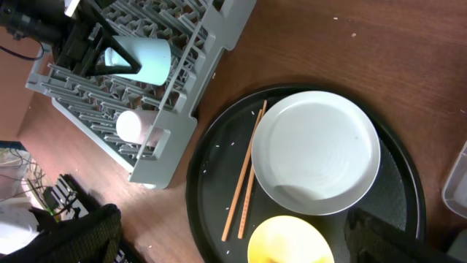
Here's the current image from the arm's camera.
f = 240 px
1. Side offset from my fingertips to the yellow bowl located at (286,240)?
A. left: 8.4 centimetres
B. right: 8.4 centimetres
B
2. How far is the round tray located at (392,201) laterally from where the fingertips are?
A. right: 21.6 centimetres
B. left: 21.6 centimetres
A
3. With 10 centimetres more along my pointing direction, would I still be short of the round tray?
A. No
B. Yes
B
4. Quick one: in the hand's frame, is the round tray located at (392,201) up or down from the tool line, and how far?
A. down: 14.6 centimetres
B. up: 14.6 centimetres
A
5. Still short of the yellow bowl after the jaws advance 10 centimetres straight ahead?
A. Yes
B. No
A
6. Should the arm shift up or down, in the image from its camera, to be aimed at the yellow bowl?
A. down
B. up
A
